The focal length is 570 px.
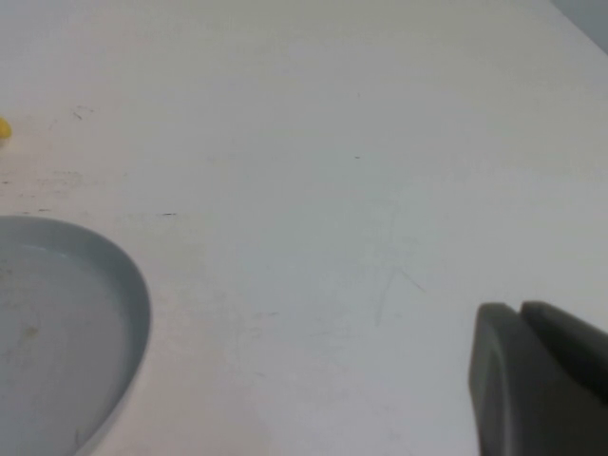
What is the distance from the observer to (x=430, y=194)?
39.9 centimetres

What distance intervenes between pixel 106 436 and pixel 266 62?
39.1 centimetres

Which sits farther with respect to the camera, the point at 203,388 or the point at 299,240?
the point at 299,240

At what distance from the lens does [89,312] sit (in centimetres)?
30.6

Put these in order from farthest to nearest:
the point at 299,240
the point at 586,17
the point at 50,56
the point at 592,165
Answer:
the point at 586,17, the point at 50,56, the point at 592,165, the point at 299,240

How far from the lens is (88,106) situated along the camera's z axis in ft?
1.544

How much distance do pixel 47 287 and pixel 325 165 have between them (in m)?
0.204

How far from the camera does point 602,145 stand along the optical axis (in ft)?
1.501

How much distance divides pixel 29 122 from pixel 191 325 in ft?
0.822

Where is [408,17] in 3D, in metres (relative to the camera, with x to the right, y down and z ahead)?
(0.118, -0.247, 0.643)

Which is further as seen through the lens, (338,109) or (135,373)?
(338,109)

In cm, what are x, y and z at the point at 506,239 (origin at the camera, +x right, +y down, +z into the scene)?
(12.9, 0.0, 36.7)

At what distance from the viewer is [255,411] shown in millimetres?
267

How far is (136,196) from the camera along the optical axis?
1.263 feet

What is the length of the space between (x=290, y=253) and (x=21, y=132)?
24.1cm

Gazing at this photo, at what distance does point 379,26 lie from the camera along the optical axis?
2.046ft

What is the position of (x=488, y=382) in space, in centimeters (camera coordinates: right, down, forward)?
(2.8, 2.1, 8.8)

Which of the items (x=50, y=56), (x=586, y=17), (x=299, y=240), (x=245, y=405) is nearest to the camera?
(x=245, y=405)

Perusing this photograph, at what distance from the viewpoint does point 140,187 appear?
1.287ft

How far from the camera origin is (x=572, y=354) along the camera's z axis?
9.3 cm

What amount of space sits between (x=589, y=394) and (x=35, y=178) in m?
0.390

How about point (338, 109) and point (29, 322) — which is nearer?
point (29, 322)

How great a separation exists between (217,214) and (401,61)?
285mm
